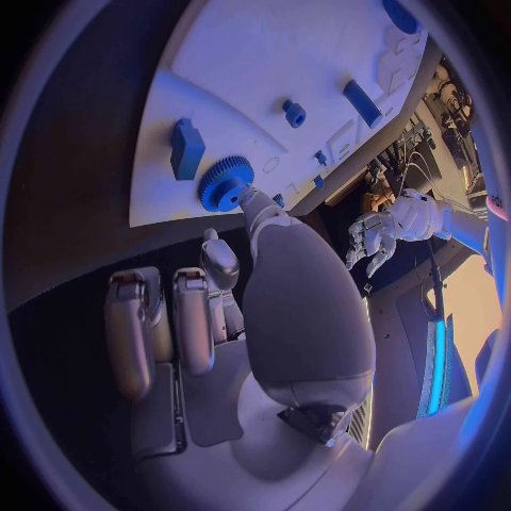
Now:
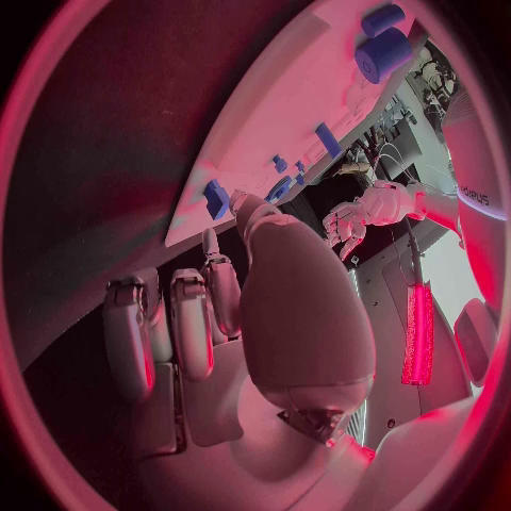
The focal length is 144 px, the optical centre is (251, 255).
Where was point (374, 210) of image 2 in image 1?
[407, 220]
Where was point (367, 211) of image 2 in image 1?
[399, 222]
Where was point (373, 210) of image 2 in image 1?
[405, 220]
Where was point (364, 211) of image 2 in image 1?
[395, 222]
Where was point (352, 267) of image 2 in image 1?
[365, 295]
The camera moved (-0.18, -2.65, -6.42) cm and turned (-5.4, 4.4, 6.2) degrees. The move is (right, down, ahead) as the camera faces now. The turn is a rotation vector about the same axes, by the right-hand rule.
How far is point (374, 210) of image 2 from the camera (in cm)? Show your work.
In image 1: (407, 220)
Lens distortion: too large to triangulate
Estimated depth ≈ 29.4 cm
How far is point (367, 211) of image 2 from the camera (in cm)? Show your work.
In image 1: (399, 222)
Lens distortion: too large to triangulate
Estimated depth ≈ 30.6 cm
